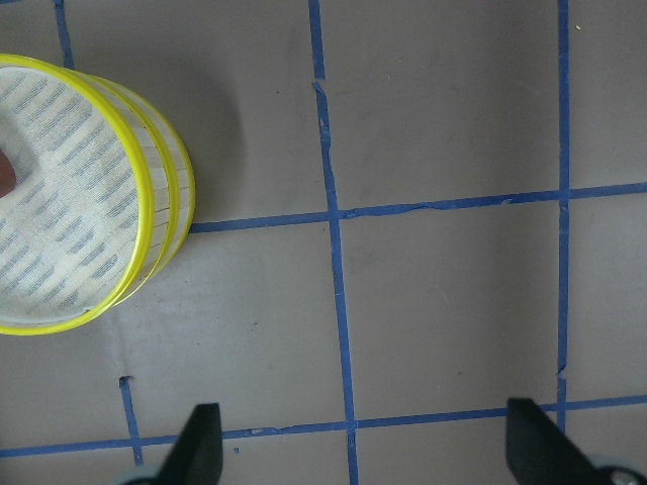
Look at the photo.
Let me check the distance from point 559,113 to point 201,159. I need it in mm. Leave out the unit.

357

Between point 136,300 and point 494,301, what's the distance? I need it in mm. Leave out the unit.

380

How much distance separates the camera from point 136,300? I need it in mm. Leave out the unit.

500

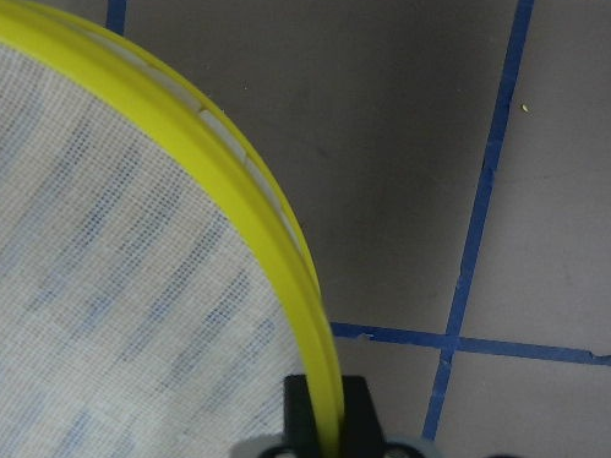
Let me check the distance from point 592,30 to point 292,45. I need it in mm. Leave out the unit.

184

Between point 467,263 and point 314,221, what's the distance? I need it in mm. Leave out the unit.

106

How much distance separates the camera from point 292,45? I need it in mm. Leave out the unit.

328

